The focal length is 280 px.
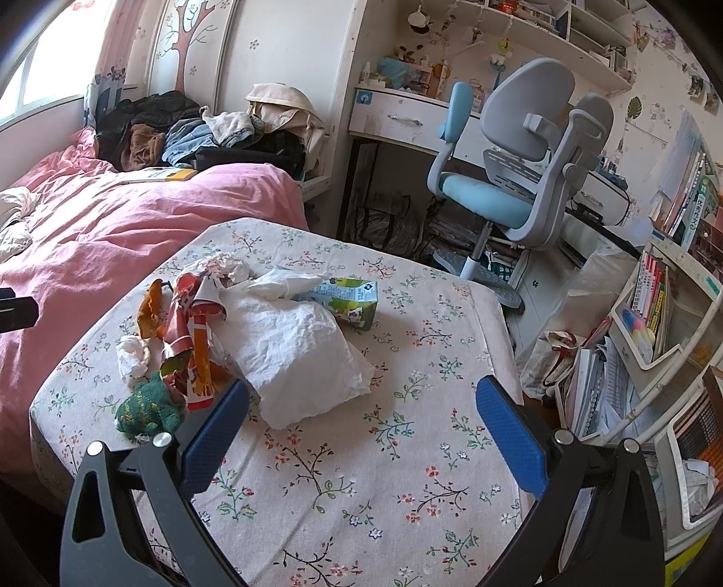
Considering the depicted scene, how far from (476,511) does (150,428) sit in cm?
26.4

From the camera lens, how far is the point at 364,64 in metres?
0.777

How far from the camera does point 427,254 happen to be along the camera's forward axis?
4.223 ft

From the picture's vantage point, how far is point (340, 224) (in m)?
1.262

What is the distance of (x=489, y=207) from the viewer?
0.607 metres

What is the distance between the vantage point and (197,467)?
0.197 ft

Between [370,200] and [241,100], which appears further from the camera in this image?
[370,200]

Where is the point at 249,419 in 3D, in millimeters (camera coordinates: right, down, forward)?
(-91, 98, 202)

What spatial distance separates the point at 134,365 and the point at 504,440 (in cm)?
27.4

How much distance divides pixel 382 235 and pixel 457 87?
0.872 meters

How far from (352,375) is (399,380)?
64 millimetres

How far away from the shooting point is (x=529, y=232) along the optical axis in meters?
0.545

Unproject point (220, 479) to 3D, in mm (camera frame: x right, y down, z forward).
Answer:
(-103, 131, 153)

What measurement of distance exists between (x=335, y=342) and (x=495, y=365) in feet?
0.676

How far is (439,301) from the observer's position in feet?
1.279

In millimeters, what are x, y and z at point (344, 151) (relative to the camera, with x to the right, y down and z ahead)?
(-61, -609, 1001)

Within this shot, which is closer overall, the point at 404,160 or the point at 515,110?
the point at 515,110

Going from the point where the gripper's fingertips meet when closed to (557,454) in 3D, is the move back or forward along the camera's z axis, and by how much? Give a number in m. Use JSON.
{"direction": "back", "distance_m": 0.075}

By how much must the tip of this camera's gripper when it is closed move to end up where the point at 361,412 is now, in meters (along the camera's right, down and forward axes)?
(0.001, 0.062, 0.102)

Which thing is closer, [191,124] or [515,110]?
[515,110]

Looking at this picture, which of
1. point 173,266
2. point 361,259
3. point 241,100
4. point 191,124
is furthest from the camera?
point 241,100

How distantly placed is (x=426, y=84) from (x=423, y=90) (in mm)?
40

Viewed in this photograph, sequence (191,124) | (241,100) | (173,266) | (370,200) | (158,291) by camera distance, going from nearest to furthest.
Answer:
(158,291) < (173,266) < (191,124) < (241,100) < (370,200)

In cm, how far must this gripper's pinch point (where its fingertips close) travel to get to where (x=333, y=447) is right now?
10.8

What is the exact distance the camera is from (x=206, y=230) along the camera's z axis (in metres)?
0.411

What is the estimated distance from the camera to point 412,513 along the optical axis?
0.159m

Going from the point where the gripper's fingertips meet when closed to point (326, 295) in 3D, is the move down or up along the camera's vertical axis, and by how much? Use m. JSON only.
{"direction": "up", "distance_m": 0.044}
